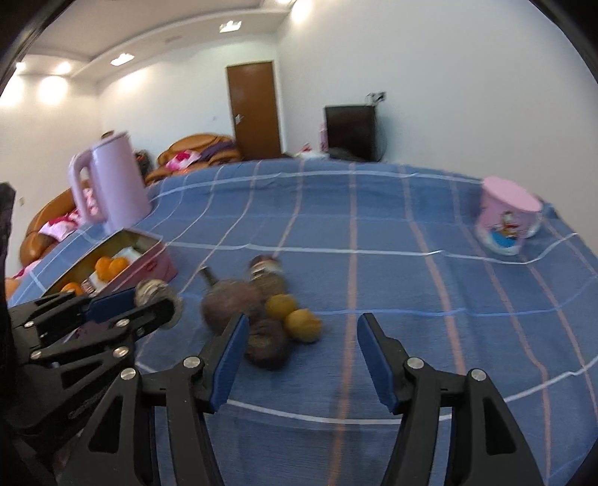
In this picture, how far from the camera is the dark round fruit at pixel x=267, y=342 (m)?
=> 0.149m.
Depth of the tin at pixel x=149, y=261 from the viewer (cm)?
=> 21.4cm.
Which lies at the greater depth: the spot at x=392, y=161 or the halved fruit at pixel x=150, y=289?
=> The spot at x=392, y=161.
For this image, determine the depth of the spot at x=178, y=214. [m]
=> 0.408m.
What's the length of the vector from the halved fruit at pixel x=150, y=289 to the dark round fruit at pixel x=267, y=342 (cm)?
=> 9.5cm.
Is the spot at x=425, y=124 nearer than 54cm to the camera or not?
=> No.
